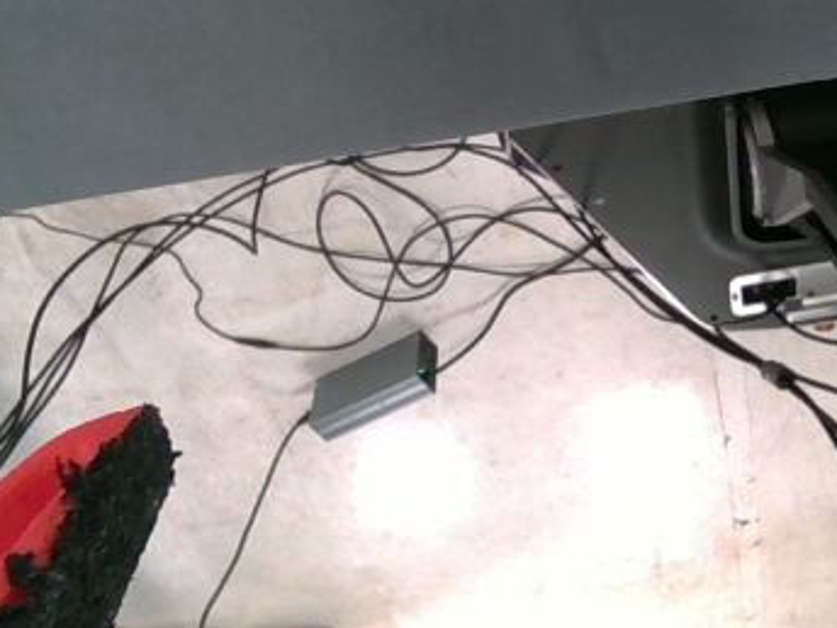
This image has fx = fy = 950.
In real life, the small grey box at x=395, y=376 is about 0.19 meters long.
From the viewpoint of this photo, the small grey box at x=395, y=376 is 1.30 meters away.
